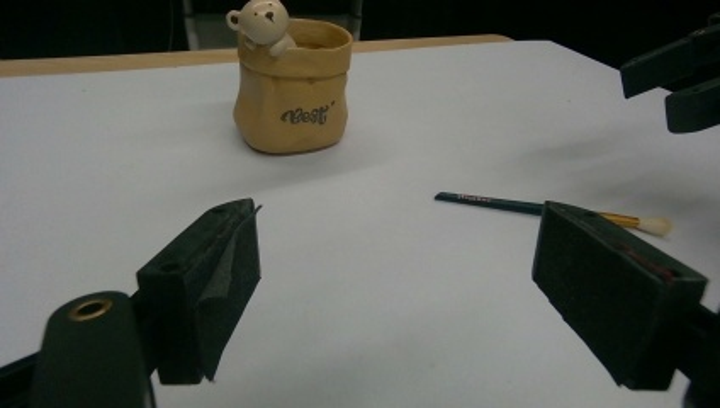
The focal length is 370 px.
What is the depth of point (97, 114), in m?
0.28
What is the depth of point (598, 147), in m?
0.35
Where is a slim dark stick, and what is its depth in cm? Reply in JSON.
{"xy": [523, 208], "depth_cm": 25.5}
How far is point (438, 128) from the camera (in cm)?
33.6
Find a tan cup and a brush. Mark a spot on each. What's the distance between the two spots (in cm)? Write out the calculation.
Tan cup: pixel (291, 106), depth ≈ 24.6 cm
Brush: pixel (656, 225), depth ≈ 25.0 cm
Offset in the image plane ≈ 26.2 cm
Depth offset = 25.0 − 24.6 = 0.4 cm
Straight-line distance = √(offset in the image plane² + depth offset²) = √(26.2² + 0.4²) = 26.2 cm
